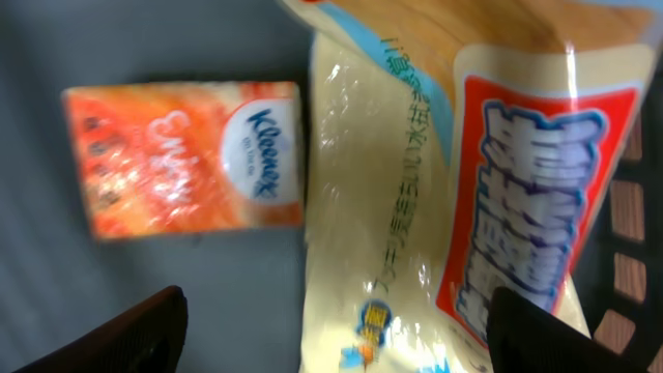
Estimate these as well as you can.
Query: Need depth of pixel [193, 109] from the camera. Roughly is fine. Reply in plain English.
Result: Its depth is about 0.11 m.
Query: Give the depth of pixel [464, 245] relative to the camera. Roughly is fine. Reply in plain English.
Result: Close to 0.10 m.
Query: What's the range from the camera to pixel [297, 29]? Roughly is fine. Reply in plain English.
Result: Pixel [297, 29] sits about 0.13 m away.
